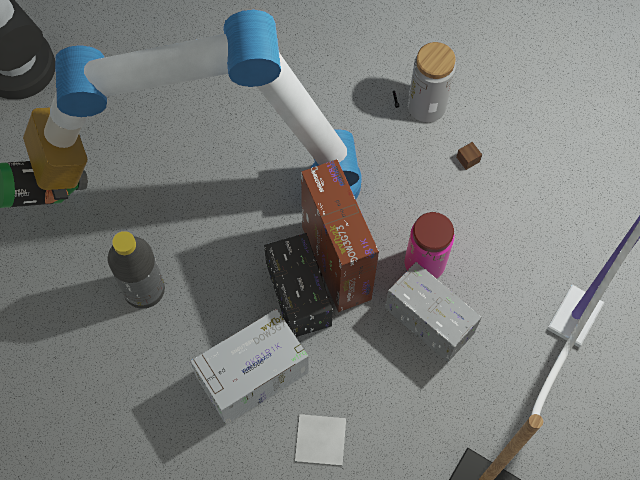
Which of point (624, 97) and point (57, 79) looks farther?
point (624, 97)

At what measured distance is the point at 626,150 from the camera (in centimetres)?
169.4

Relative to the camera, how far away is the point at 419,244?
1.492 meters

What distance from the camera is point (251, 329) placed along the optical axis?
4.859 feet

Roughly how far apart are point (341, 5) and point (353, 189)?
1.201 feet

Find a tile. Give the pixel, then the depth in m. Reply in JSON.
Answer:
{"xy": [320, 440], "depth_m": 1.507}

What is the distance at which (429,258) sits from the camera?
59.53 inches

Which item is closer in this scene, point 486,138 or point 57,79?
point 57,79

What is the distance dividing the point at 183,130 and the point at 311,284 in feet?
1.205

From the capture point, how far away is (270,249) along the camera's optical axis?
1.541 m

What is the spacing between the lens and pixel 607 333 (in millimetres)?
1574

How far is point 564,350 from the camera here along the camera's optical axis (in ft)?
4.306

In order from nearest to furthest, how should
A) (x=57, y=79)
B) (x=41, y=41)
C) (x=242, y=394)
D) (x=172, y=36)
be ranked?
(x=57, y=79)
(x=242, y=394)
(x=41, y=41)
(x=172, y=36)

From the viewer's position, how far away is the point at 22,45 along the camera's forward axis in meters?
1.622

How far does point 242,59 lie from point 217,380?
461 millimetres

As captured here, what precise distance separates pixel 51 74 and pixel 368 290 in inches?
25.32

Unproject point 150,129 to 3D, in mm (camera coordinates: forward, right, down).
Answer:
(1703, -274, -179)

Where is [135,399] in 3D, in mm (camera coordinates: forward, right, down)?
(1531, -268, 232)
